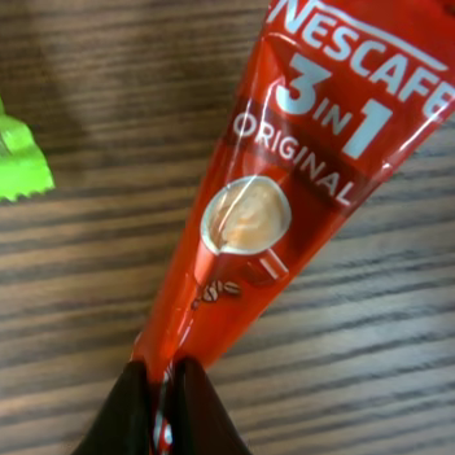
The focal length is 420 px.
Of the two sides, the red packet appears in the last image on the right.
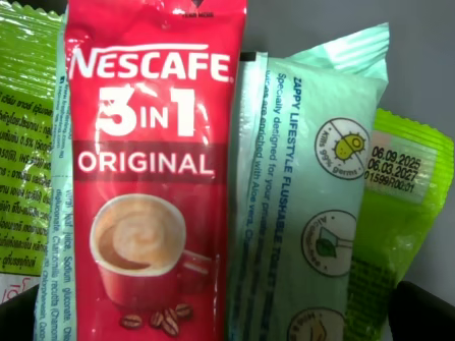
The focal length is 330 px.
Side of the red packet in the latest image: left.
